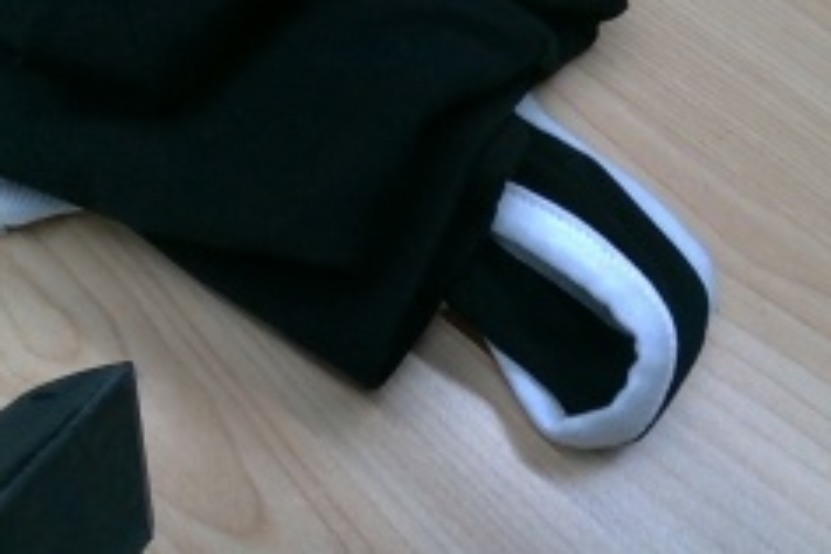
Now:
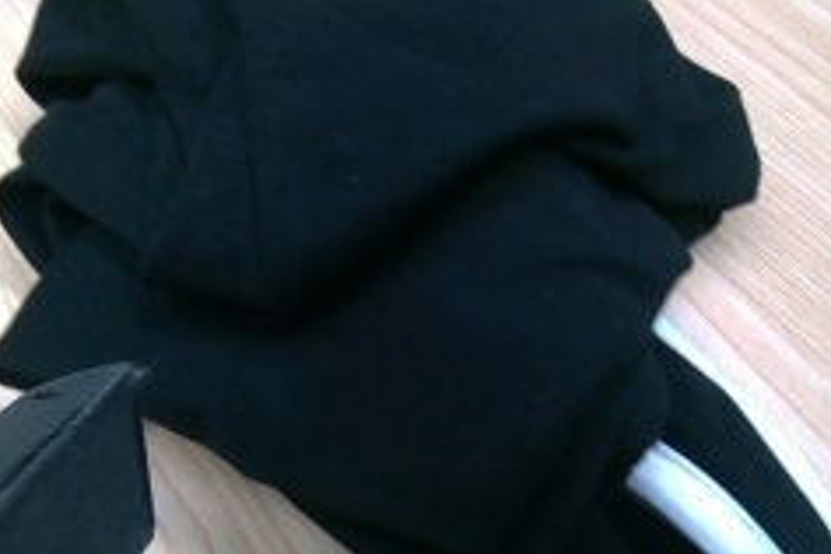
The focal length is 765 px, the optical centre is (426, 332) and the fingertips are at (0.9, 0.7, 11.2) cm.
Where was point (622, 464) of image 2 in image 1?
[484, 201]
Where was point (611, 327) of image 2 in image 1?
[462, 63]
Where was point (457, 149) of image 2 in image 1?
out of view
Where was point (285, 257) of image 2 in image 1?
[155, 30]
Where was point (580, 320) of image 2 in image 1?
[431, 58]
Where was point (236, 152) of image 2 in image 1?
out of view
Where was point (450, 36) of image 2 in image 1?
out of view
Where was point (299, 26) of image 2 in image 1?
out of view
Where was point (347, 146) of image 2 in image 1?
out of view
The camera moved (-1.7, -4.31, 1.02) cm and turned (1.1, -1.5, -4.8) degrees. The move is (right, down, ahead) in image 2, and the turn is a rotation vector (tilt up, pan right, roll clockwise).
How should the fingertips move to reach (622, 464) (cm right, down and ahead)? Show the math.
Match in image 1: (484, 201)
Lens distortion: small
Corrected for the turn = (484, 201) rotated by (-1.1, 1.5, 4.8) degrees = (514, 222)
Shift in y = 222 - 464 = -242 px
Pixels from centre = 222 - 332 = -110 px
Depth = (focal length * move down - pixels from centre * move ahead) / shift = (765 * (-4.31) - (-110) * 1.02) / (-242) = (-3297.15 - (-112.2)) / (-242) = -3184.95 / (-242) = 13.2 cm
Right of the camera = (x - centre x) * depth / focal length = (622 - 426) * 13.2 / 765 = 3.4 cm
Down from the camera = (y - centre y) * depth / focal length = (464 - 332) * 13.2 / 765 = 2.3 cm
From the fingertips = (right, down, depth) - fingertips = (3.4, 2.3, 13.2) - (0.9, 0.7, 11.2) = (2.5, 1.6, 2.0) cm
Is that point where the fingertips would close? no
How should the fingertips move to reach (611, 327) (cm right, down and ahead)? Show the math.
Match in image 1: (462, 63)
Lens distortion: small
Corrected for the turn = (462, 63) rotated by (-1.1, 1.5, 4.8) degrees = (503, 84)
Shift in y = 84 - 327 = -243 px
Pixels from centre = 84 - 332 = -248 px
Depth = (focal length * move down - pixels from centre * move ahead) / shift = (765 * (-4.31) - (-248) * 1.02) / (-243) = (-3297.15 - (-252.96)) / (-243) = -3044.19 / (-243) = 12.5 cm
Right of the camera = (x - centre x) * depth / focal length = (611 - 426) * 12.5 / 765 = 3.0 cm
Down from the camera = (y - centre y) * depth / focal length = (327 - 332) * 12.5 / 765 = -0.1 cm
From the fingertips = (right, down, depth) - fingertips = (3.0, -0.1, 12.5) - (0.9, 0.7, 11.2) = (2.1, -0.8, 1.3) cm
Is that point where the fingertips would close? no
